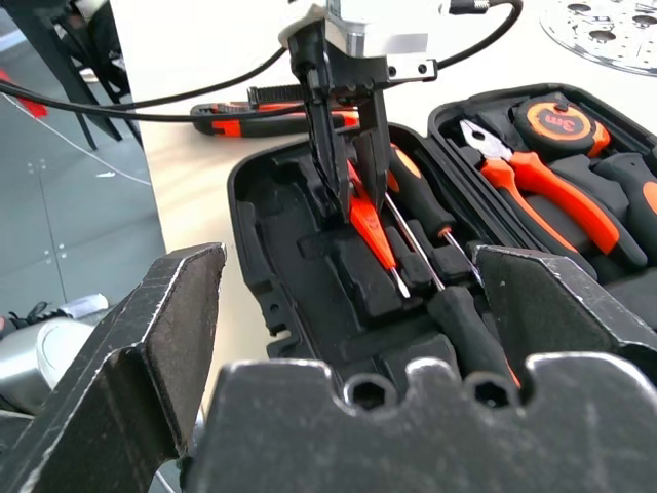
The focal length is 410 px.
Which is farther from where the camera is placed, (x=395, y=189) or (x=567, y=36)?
(x=567, y=36)

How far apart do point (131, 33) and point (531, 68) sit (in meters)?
0.439

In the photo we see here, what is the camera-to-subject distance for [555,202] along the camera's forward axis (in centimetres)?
25.5

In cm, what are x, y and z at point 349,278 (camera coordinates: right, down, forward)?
(1.3, 1.9, 22.4)

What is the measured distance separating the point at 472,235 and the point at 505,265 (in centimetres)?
16.0

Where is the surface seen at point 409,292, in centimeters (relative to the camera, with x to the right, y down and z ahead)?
(4.4, 2.6, 21.7)

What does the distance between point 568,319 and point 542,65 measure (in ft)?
1.385

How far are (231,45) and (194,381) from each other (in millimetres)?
445

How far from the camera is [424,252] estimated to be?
0.770 ft

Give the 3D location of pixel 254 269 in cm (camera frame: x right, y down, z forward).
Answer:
(-3.9, 1.4, 22.1)

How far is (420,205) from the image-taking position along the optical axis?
0.829 feet

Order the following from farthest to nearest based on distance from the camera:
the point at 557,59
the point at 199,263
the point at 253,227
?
the point at 557,59
the point at 253,227
the point at 199,263

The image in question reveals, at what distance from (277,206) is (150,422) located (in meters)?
0.219

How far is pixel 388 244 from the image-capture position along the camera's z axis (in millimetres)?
235

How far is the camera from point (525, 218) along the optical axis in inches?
9.40

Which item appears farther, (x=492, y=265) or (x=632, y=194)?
(x=632, y=194)

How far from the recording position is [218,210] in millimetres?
287

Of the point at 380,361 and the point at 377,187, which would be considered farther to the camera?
the point at 377,187

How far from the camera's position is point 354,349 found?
0.212 metres

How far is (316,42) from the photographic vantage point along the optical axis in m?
0.204

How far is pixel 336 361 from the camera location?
20.7cm

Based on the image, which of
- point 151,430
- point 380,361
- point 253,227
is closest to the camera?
point 151,430

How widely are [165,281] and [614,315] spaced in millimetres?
72
